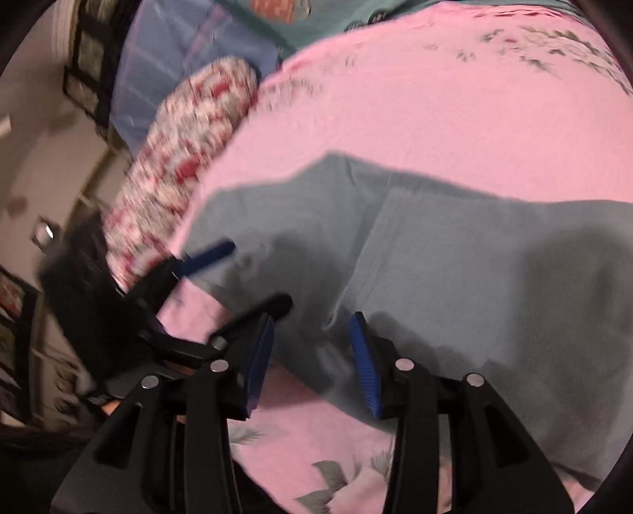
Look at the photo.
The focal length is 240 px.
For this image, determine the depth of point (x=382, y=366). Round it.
8 centimetres from the camera.
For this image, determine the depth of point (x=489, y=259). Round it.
11 centimetres from the camera.
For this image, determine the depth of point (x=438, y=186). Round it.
15 centimetres from the camera.
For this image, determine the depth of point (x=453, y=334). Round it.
11 centimetres from the camera.
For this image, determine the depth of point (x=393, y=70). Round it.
26 centimetres from the camera.
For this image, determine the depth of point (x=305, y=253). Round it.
20 centimetres from the camera.
